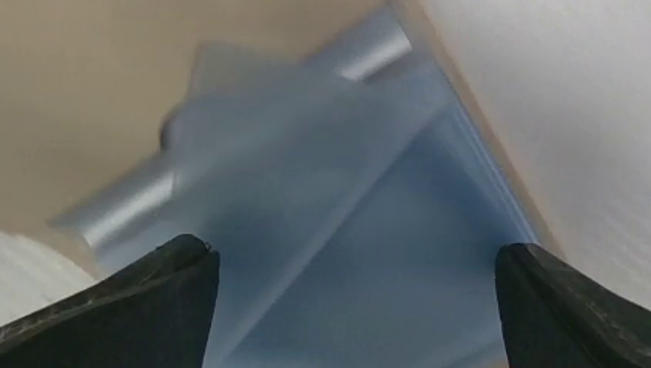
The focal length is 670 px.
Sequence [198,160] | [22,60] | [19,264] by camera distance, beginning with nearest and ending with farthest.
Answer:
[22,60]
[198,160]
[19,264]

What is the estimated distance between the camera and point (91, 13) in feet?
0.383

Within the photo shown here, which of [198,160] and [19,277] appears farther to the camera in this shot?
[19,277]

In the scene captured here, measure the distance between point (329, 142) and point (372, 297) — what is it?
40 mm

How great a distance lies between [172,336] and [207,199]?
35 mm

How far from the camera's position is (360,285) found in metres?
0.154

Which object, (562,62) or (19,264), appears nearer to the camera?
(562,62)

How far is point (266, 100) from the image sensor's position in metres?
0.136

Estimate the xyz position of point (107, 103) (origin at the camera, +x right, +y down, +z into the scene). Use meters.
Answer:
(-0.041, -0.015, 0.129)

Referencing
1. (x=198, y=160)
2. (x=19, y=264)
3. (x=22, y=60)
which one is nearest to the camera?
(x=22, y=60)

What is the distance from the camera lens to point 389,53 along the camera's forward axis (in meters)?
0.136

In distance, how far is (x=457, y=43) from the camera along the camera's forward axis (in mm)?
147

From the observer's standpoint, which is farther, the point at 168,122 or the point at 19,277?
the point at 19,277

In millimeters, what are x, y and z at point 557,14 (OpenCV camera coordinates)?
(51, -37, 143)

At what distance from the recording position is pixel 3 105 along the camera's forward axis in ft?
0.405

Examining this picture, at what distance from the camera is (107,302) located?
10.0cm

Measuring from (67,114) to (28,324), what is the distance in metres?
0.047

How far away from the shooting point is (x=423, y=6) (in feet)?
0.473

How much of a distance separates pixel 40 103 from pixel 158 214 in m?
0.034

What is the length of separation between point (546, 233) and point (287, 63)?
7.5cm

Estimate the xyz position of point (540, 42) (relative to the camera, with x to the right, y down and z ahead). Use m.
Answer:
(0.048, -0.032, 0.145)

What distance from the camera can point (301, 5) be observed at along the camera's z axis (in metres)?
0.127
